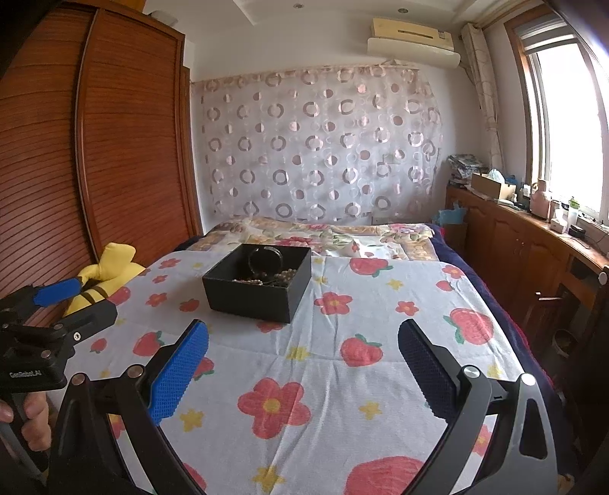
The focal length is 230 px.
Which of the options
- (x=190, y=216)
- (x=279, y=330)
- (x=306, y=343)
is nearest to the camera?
(x=306, y=343)

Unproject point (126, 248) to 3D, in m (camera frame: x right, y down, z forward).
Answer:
(-0.574, -0.026, 0.605)

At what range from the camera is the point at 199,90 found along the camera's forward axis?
176.0cm

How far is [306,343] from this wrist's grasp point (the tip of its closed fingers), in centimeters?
15.2

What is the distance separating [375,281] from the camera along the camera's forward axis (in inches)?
15.11

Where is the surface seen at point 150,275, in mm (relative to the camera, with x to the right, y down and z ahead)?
(-334, 41, 433)

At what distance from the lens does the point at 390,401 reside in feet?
0.601

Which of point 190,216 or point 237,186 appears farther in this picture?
point 237,186

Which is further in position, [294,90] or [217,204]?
[217,204]

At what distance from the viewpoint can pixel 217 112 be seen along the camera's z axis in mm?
1860

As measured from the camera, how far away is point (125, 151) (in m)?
0.743

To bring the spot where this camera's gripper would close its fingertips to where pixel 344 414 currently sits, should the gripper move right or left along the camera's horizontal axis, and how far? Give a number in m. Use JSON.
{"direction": "right", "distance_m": 0.037}

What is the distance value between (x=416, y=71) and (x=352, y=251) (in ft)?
6.239

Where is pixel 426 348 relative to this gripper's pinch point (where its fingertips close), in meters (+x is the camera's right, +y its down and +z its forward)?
(0.047, -0.001, -0.051)

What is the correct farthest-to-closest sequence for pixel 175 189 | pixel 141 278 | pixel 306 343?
pixel 175 189, pixel 141 278, pixel 306 343

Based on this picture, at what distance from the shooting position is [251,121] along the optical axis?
6.170 feet

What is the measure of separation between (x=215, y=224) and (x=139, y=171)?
4.903 ft

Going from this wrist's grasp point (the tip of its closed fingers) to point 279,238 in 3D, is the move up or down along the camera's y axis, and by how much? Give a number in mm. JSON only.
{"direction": "up", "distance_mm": 137}

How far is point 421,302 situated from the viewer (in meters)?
0.321

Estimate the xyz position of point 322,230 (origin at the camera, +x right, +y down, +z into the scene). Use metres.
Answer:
(0.117, -0.157, 1.415)

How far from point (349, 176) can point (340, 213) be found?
1.189 ft

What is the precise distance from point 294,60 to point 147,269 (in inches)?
85.44

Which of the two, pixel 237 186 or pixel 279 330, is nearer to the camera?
pixel 279 330

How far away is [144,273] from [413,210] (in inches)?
85.30

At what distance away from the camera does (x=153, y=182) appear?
0.980 metres

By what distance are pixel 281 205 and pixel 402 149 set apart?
4.106ft

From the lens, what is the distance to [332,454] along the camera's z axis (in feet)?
0.462
